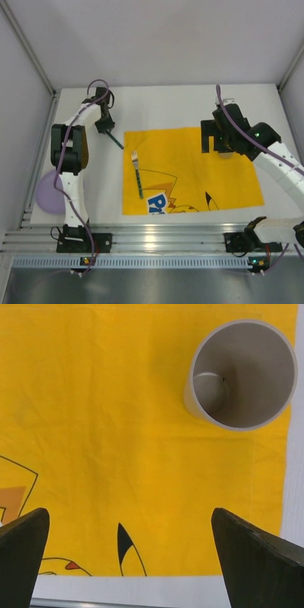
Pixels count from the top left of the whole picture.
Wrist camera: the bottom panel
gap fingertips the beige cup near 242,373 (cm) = 23.1
